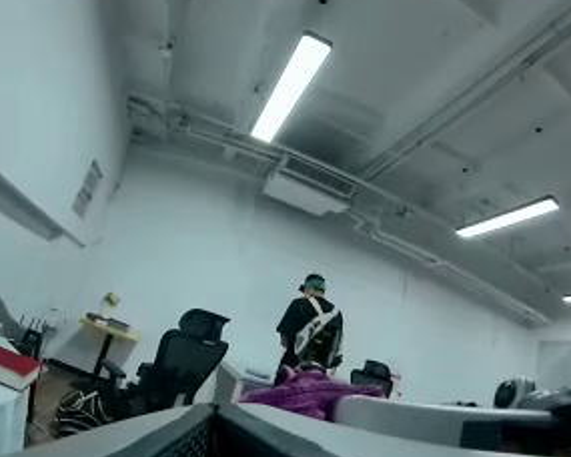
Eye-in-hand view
### Work out how far the spot at column 469, row 165 is from the camera's viewpoint. No need to be exact.
approx. 3.4 meters

### What distance is the spot at column 333, row 123 from the camera at? No need to be exact.
approx. 3.1 meters

### What's the camera's distance to the spot at column 351, row 341? No need to be exact.
approx. 3.8 meters

### Which one is closer to the lens, the spot at column 255, row 349 or the spot at column 395, row 221, in this image?
the spot at column 255, row 349

